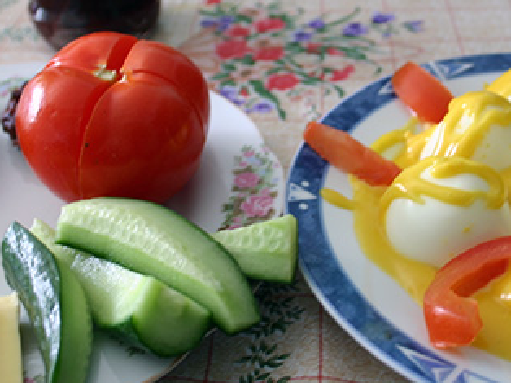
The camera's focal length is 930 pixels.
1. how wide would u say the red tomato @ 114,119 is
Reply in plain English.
Around 7.5 centimetres, I'd say.
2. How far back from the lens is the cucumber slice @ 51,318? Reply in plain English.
It's 30.9 centimetres away.
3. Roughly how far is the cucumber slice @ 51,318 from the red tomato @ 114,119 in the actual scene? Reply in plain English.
About 8.3 centimetres, straight-line.
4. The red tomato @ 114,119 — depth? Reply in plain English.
Its depth is about 35.7 centimetres.
